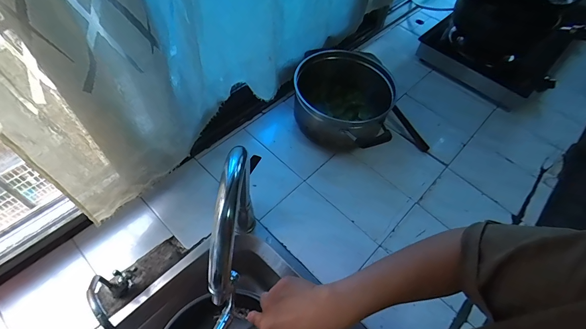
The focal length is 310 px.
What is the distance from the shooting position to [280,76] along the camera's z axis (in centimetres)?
79.2

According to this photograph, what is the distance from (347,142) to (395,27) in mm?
659

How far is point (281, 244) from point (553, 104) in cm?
93.9

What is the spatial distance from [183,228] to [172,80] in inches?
12.34

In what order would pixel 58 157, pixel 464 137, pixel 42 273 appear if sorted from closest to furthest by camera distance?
pixel 58 157
pixel 42 273
pixel 464 137

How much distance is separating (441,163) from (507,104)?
0.327 m

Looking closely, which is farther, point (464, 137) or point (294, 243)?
point (464, 137)

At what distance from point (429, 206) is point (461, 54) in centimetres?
54.8

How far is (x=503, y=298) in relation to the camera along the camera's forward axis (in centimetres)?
34.0

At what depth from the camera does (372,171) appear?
0.767 metres

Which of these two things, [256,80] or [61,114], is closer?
[61,114]

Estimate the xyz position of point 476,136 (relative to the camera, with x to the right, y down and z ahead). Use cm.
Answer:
(50.6, -7.9, 86.2)

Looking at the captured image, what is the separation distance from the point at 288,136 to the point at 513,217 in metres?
0.577

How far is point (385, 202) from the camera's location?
72.9 centimetres

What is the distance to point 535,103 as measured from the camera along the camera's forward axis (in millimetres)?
934

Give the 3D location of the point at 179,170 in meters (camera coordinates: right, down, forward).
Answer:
(-0.267, 0.014, 0.738)

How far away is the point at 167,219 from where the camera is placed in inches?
26.62

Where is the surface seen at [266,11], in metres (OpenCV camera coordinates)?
(-0.052, -0.300, 0.611)

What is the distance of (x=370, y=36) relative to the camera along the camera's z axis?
40.66 inches

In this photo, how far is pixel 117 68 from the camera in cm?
43.6

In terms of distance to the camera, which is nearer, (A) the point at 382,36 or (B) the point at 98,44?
(B) the point at 98,44

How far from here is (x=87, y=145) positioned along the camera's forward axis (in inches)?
19.14

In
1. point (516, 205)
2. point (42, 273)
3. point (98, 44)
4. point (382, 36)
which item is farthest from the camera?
point (382, 36)
